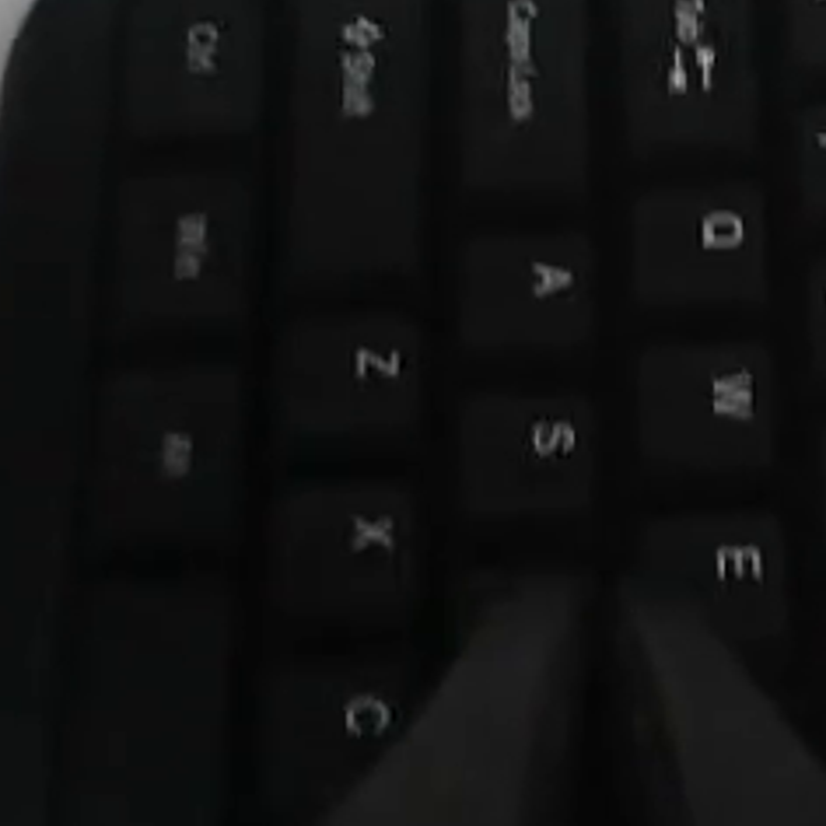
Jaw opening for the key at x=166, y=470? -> Roughly 0.015 m.
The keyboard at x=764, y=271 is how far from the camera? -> Somewhere near 0.186 m.
